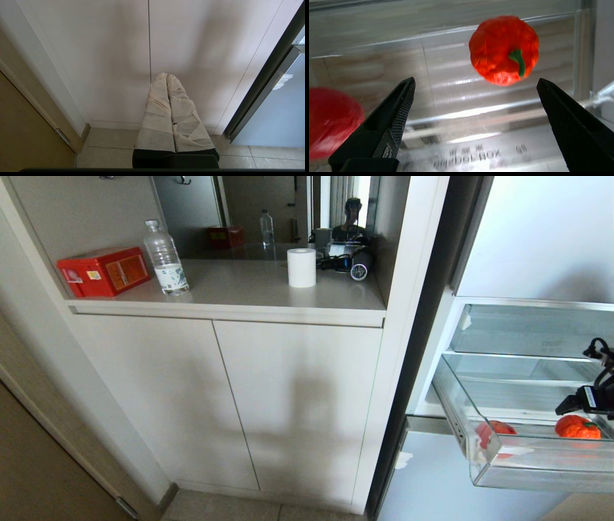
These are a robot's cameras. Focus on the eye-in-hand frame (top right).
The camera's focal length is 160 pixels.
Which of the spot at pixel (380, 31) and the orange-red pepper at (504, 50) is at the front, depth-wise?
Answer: The orange-red pepper at (504, 50).
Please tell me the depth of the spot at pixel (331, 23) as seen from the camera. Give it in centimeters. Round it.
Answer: 27 cm.
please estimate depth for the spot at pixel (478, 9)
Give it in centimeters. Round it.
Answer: 28 cm.
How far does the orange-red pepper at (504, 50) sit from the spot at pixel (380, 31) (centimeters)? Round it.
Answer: 21 cm.
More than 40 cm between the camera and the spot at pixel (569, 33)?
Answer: No.
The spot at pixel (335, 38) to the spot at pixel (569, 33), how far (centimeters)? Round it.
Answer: 40 cm.
